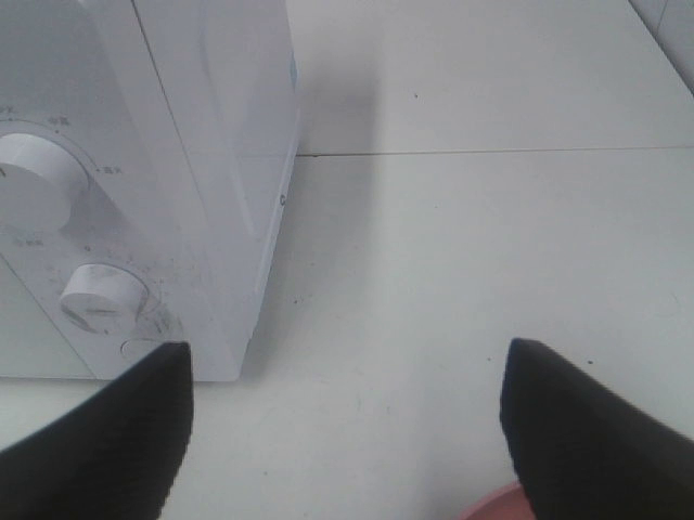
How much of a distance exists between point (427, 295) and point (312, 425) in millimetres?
125

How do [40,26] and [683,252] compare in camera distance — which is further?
[683,252]

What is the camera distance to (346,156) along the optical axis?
0.517 m

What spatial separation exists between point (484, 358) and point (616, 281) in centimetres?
12.1

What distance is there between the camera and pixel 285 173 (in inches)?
18.10

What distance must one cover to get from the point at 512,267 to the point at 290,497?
22.5cm

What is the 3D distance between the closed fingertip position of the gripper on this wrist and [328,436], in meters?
0.222

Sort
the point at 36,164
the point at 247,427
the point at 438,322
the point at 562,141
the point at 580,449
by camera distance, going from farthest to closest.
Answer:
the point at 562,141 → the point at 438,322 → the point at 247,427 → the point at 36,164 → the point at 580,449

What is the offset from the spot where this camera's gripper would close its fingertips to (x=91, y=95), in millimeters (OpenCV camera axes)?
(-92, -83, 77)

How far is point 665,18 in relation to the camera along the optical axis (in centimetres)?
59.6

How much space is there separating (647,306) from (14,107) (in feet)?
1.260

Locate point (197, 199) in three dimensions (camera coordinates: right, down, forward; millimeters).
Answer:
(-72, -19, 264)

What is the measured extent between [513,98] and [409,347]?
32.5 cm

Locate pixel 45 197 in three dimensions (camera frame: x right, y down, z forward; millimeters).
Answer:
(-116, -16, 210)

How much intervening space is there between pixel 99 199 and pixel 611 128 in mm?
466

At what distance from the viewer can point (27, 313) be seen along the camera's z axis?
297 millimetres

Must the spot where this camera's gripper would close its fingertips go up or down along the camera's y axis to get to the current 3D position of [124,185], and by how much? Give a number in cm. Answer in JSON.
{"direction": "up", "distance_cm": 5.3}

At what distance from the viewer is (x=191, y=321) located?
0.957 ft

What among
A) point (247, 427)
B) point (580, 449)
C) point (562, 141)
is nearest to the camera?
point (580, 449)

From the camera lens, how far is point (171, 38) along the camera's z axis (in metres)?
0.235

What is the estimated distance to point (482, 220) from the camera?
445 millimetres

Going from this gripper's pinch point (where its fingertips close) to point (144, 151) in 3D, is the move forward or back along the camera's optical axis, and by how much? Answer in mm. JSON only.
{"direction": "forward", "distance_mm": 93}

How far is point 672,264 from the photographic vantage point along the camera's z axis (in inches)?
15.73

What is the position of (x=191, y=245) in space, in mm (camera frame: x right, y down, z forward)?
(-74, 3, 258)

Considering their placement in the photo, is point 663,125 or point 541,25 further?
point 541,25

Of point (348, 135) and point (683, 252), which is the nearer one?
point (683, 252)

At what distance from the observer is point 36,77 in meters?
0.192
